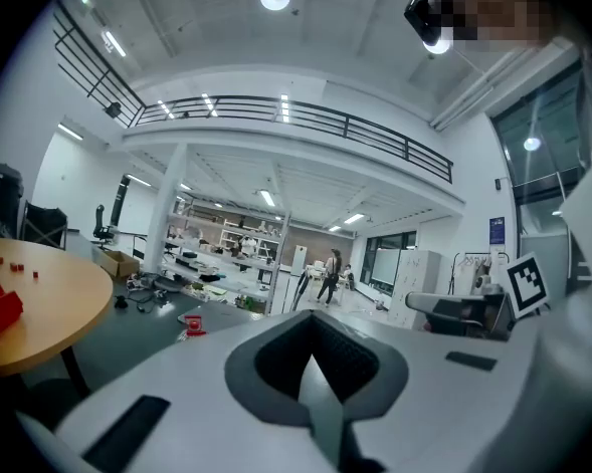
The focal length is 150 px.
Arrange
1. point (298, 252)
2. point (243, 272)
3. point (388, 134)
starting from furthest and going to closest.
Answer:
1. point (298, 252)
2. point (243, 272)
3. point (388, 134)

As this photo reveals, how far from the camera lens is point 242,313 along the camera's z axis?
1.63 meters

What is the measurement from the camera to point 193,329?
71.7 cm

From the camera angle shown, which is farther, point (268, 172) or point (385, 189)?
point (268, 172)

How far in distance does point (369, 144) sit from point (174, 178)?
338.0cm

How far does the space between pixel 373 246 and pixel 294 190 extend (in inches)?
154.84

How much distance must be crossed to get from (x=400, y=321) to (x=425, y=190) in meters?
2.84

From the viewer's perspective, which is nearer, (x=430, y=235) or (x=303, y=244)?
(x=430, y=235)

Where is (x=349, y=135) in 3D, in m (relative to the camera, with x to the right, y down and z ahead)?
(0.920, -1.812, 2.294)

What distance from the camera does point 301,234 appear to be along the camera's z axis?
616.8 cm

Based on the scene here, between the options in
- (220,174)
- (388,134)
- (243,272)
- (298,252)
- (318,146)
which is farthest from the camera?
(298,252)

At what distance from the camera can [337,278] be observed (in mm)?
3590

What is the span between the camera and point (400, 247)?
13.971 ft

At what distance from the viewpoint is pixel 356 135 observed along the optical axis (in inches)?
90.32

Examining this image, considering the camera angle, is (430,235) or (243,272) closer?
(430,235)

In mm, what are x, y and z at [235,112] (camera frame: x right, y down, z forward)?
(-1203, -2368, 2363)

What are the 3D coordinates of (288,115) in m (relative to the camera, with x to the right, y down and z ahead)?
(-0.158, -2.141, 2.279)

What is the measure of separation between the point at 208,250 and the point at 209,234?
572.2 centimetres

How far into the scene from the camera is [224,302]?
2.24 metres

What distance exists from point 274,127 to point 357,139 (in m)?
1.45

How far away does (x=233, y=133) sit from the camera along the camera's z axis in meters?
2.05

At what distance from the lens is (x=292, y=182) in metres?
3.49

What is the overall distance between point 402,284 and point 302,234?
407.8 centimetres
